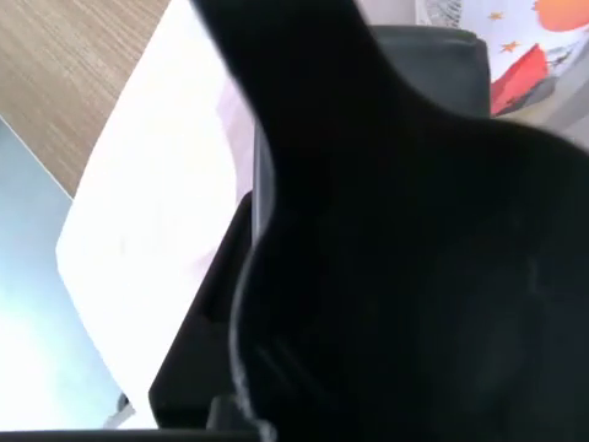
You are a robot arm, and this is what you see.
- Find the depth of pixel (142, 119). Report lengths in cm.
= 13.7
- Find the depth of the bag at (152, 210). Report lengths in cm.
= 14.4
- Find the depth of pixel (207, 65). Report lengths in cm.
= 13.5
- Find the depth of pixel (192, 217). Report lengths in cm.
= 14.9
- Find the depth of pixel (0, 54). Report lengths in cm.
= 34.5
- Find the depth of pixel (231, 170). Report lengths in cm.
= 15.1
